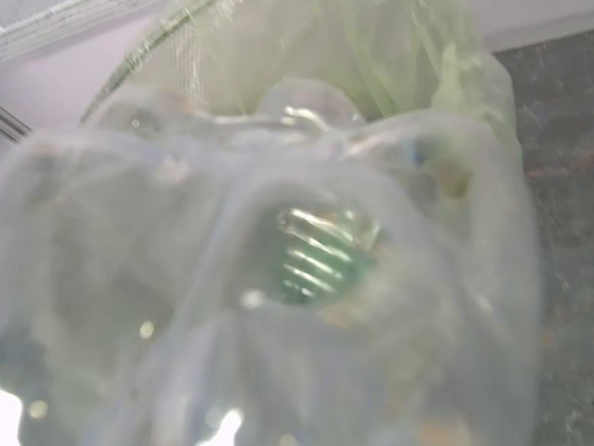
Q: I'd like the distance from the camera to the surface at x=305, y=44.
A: It's about 306 mm away.
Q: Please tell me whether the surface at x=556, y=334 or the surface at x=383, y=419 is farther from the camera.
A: The surface at x=556, y=334 is deeper.
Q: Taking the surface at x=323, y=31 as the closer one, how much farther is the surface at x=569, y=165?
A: About 158 mm further away.
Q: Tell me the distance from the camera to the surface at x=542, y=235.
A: I'd estimate 435 mm.
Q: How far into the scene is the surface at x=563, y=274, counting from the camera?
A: Somewhere near 415 mm.
